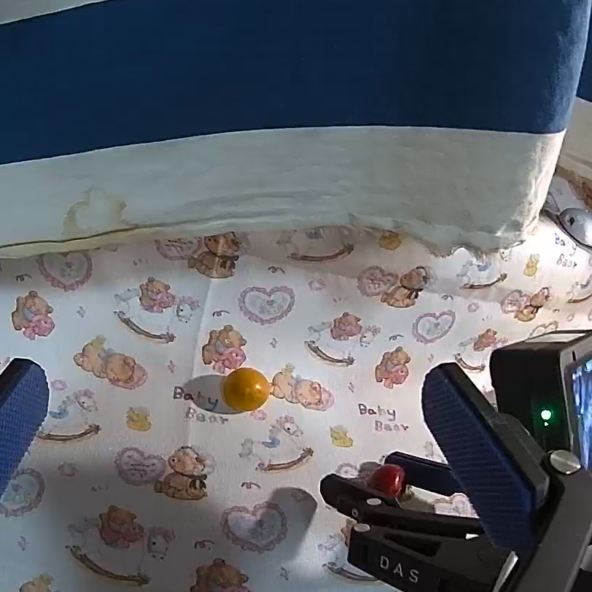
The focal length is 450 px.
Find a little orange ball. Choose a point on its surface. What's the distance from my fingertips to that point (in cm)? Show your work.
Where the fingertips would meet: pixel (231, 350), depth ≈ 13.1 cm
Little orange ball: pixel (243, 390), depth ≈ 26.9 cm
Ahead = object depth - fingertip depth = 26.9 - 13.1 = 13.8 cm
Right of the fingertips ≈ 0.8 cm
Down from the fingertips ≈ 6.4 cm
Total distance = √(ahead² + right² + down²) = √(13.8² + 0.8² + 6.4²) = 15.2 cm
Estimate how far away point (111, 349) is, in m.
0.287
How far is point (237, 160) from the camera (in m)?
0.187
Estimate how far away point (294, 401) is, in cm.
29.3
